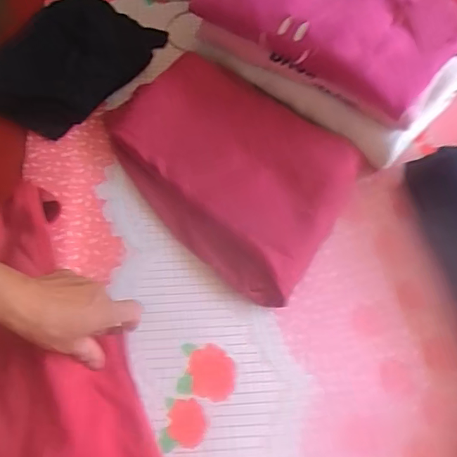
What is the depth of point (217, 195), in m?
0.645
